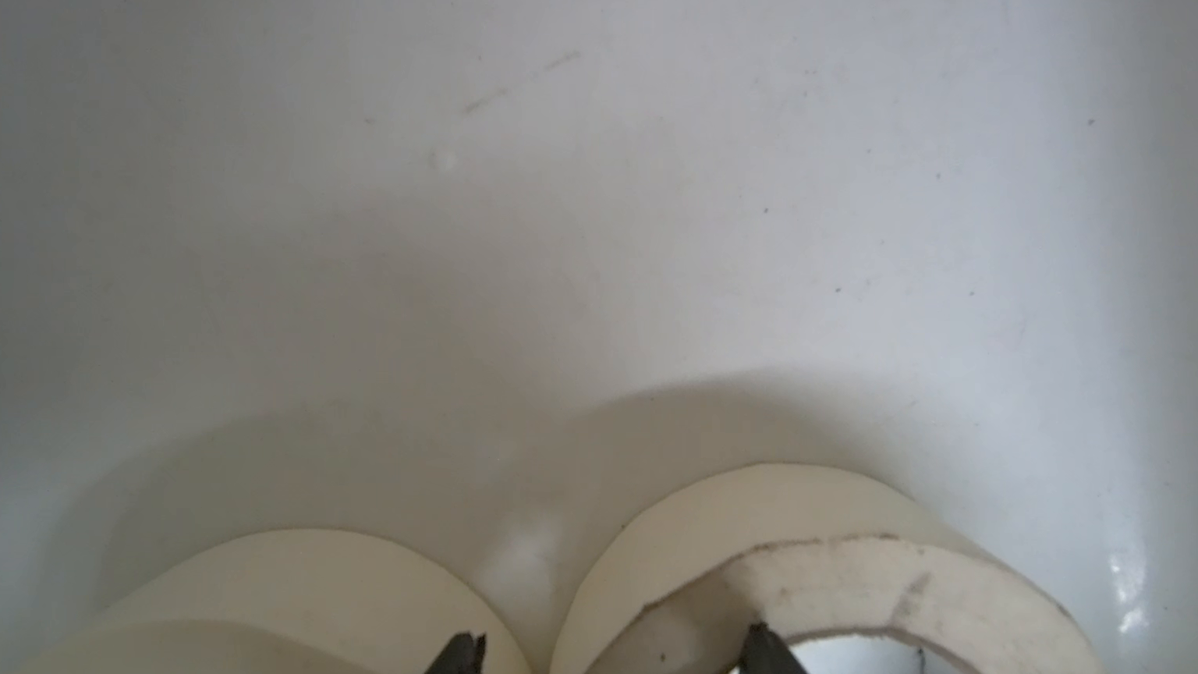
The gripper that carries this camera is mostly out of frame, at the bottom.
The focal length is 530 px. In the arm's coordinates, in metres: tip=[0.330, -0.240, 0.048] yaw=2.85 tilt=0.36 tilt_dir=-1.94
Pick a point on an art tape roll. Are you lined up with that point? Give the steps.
Art tape roll: at (799, 547)
Where the gripper would land: (619, 665)
Error right in the picture ≈ 0.031 m
Error up in the picture ≈ 0.023 m
Picture right, in the arm's axes = (cos(yaw), sin(yaw)) = (cos(2.85), sin(2.85)) = (-0.958, 0.287)
Picture up, in the arm's axes = (-sin(yaw), cos(yaw)) = (-0.287, -0.958)
Move = error right * picture right + error up * picture up = 0.031 * (-0.958, 0.287) + 0.023 * (-0.287, -0.958) = (-0.036, -0.013) m
New position = tip + move = (0.330, -0.240) + (-0.036, -0.013) = (0.294, -0.253) m
Distance to move = sqrt((-0.036)^2 + (-0.013)^2) = 0.038 m
Lined up (within 0.02 m)? 0.038 >= 0.02, so no
